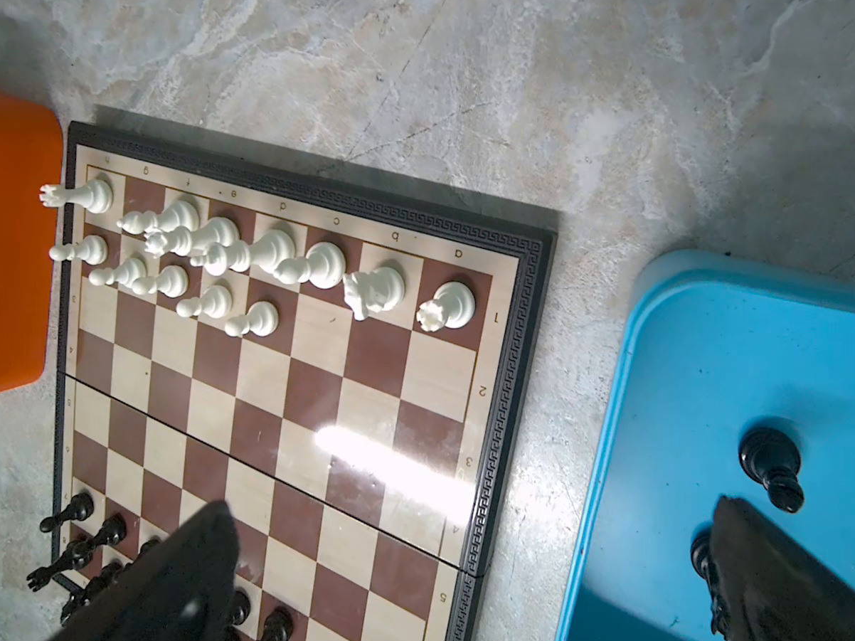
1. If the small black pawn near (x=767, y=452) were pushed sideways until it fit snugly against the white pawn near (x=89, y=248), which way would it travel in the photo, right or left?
left
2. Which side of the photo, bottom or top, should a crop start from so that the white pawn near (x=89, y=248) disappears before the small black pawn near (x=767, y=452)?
top
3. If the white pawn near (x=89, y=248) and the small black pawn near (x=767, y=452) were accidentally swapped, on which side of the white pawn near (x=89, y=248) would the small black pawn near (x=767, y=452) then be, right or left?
left
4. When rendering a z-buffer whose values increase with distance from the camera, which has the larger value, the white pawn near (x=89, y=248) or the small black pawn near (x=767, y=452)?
the white pawn
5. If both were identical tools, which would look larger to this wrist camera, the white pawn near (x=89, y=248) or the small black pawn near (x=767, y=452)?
the small black pawn
